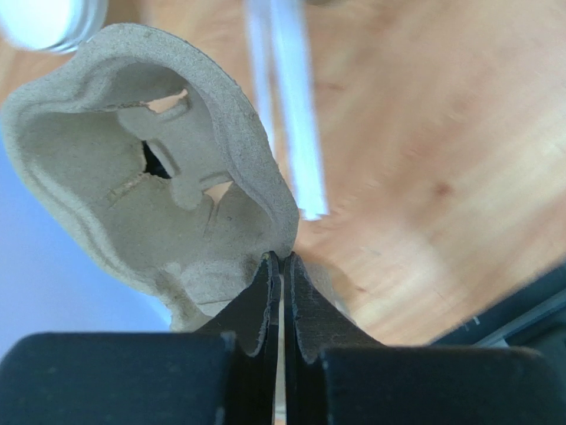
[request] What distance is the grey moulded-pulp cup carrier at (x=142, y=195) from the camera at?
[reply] roughly 0.167 metres
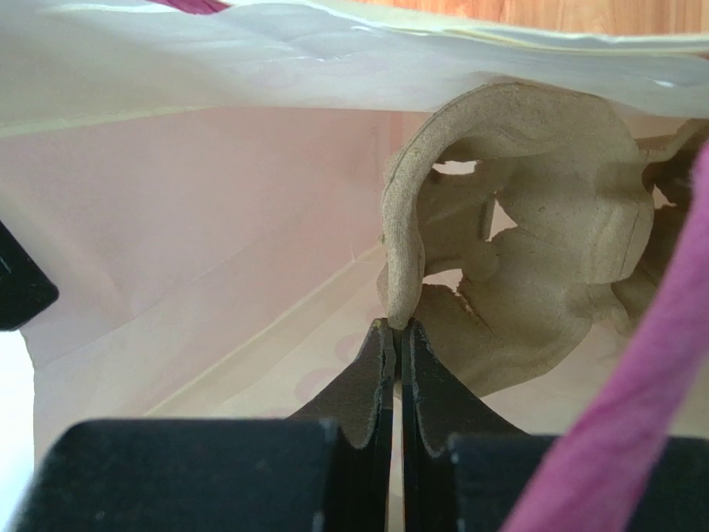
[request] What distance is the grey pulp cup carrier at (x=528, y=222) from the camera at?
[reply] roughly 0.146 metres
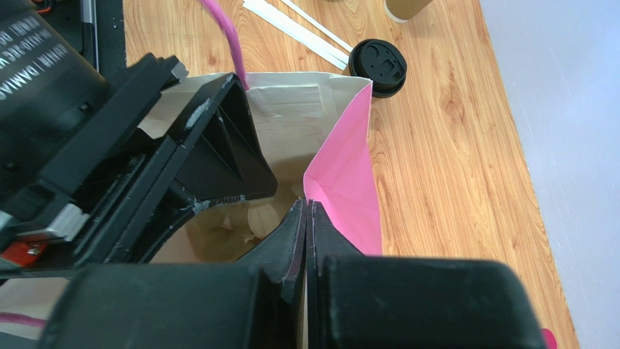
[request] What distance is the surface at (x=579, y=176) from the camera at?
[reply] roughly 0.540 metres
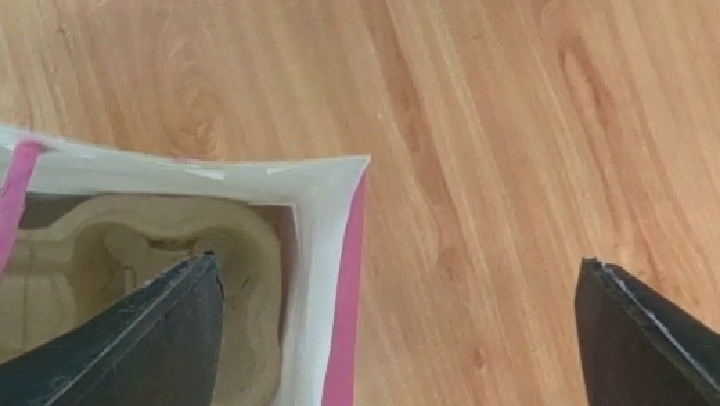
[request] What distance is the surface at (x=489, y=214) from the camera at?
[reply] roughly 0.459 metres
